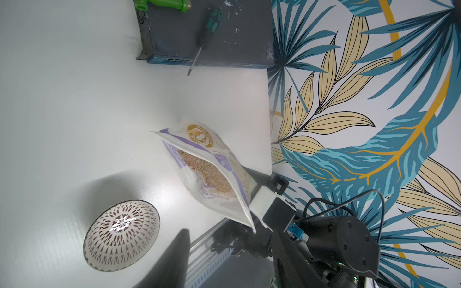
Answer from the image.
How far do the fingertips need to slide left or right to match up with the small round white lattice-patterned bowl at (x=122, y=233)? 0.211 meters left
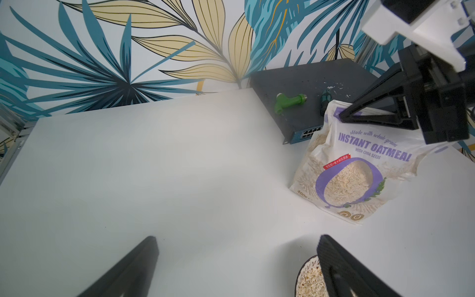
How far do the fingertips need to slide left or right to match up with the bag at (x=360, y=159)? 0.187 meters right
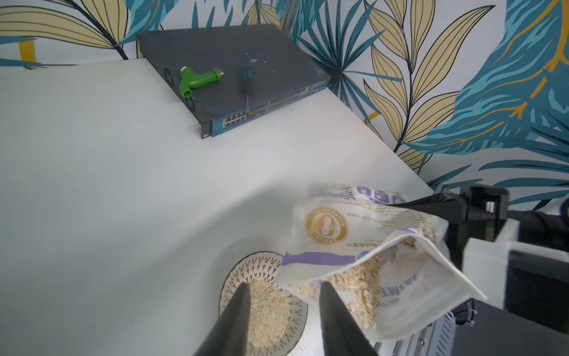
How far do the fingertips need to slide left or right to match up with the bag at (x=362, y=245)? 0.065 meters right
